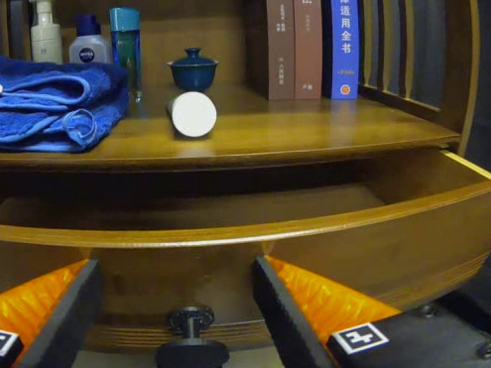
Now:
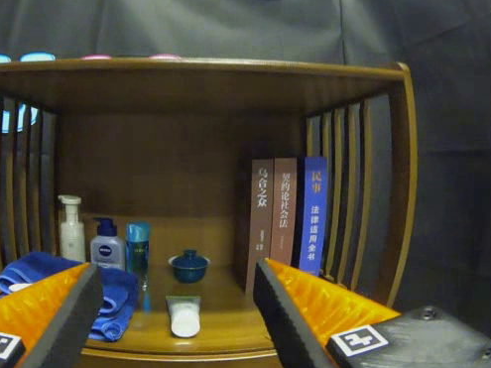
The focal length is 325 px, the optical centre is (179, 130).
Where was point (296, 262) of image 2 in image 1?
[328, 54]
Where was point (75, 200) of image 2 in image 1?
out of view
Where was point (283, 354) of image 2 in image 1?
on the gripper
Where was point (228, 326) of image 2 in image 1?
[252, 126]
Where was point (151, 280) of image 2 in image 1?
[147, 94]
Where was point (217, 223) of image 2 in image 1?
[223, 28]
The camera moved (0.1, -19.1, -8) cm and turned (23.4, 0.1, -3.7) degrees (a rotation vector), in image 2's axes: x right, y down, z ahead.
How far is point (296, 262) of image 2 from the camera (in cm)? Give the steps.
Same point in image 1: (328, 54)
Lens distortion: too large to triangulate
Depth ~ 47.6 cm
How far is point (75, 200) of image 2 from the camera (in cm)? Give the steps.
Same point in image 1: out of view, so can't triangulate
Depth ~ 52.9 cm
